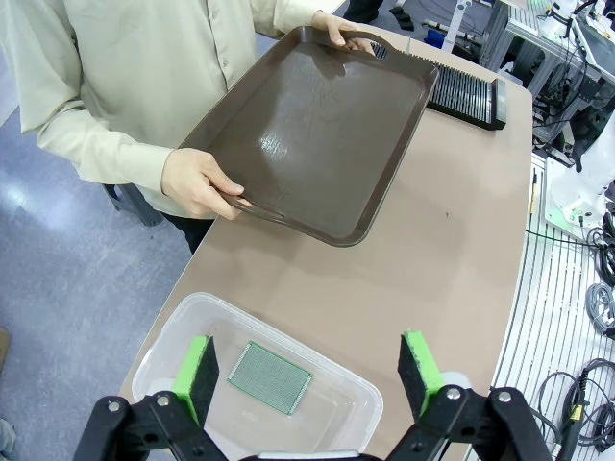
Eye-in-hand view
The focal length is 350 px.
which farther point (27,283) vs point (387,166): Point (27,283).
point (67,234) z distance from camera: 1.6 m.
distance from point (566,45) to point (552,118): 0.5 m.
